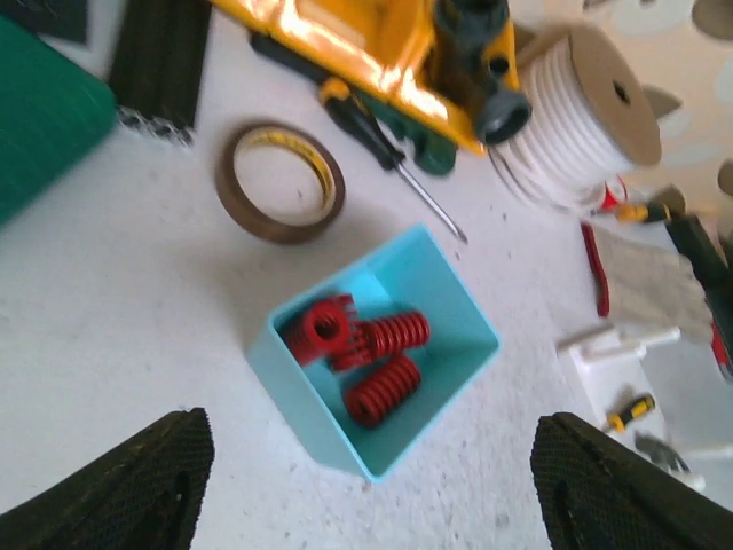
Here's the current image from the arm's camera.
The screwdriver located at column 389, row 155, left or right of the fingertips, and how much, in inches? 0.4 inches right.
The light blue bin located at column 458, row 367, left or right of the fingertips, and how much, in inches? 2.3 inches right.
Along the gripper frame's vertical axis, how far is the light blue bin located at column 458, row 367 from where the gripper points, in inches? 4.9 inches down.
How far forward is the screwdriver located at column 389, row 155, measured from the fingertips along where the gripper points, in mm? About 346 millimetres.
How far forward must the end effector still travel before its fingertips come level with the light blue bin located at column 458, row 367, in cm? About 19.3 centimetres.
